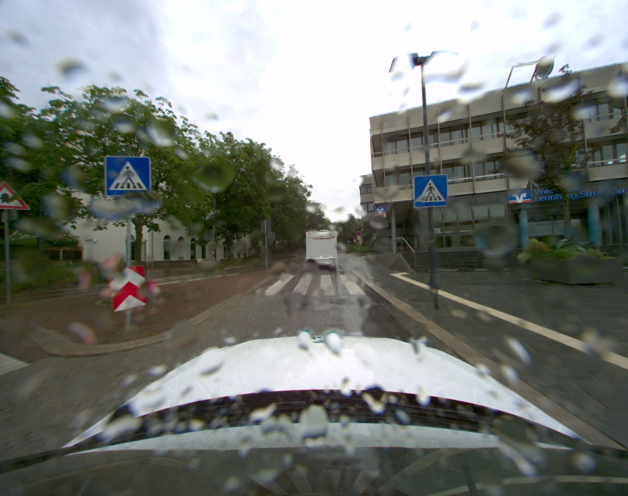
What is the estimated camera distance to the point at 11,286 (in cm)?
975

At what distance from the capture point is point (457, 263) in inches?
459

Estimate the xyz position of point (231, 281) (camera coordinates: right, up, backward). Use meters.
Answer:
(-4.13, -1.64, -11.11)

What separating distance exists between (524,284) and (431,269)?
425cm

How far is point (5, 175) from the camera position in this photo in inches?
384

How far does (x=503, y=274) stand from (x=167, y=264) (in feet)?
39.4

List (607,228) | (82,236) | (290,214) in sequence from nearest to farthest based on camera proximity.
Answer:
(607,228)
(82,236)
(290,214)

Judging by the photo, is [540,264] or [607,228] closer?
[540,264]

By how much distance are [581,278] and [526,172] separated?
373 cm

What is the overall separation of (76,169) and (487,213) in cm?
2064

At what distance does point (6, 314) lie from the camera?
603cm

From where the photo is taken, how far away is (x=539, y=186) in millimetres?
8133

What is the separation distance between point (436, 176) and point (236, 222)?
1752cm

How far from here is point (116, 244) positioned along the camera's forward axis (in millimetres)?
21340

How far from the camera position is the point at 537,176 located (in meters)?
8.10

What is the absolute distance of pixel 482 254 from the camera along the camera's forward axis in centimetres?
1206

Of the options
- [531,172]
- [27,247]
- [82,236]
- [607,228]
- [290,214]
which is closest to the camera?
[531,172]

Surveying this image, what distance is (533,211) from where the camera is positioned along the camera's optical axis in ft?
54.2

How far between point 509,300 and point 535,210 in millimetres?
15791

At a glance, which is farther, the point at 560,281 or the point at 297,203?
the point at 297,203

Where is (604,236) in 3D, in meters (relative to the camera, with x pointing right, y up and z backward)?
(18.80, 0.65, -15.46)

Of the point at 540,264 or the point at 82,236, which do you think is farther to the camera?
the point at 82,236

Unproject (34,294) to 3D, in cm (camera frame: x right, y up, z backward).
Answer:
(-1204, -201, -994)
